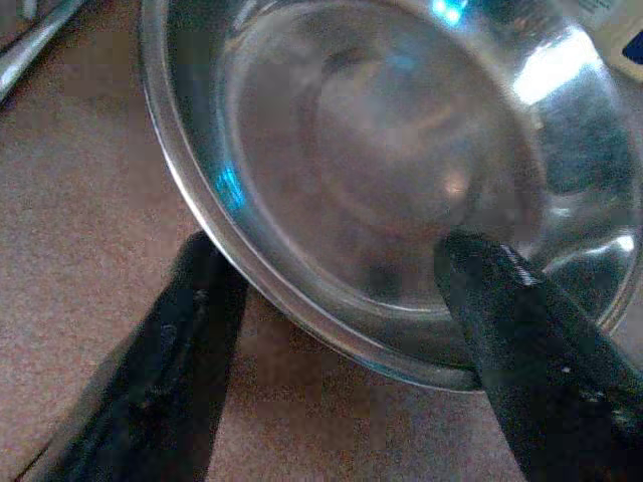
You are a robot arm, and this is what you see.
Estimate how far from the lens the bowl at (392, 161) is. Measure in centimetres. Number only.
14.5
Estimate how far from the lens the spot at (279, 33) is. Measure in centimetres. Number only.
13.4
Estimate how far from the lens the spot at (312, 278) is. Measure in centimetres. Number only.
11.1
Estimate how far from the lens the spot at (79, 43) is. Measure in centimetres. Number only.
13.2
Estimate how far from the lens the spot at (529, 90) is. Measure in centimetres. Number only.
16.4
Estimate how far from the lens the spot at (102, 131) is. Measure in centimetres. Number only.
12.0
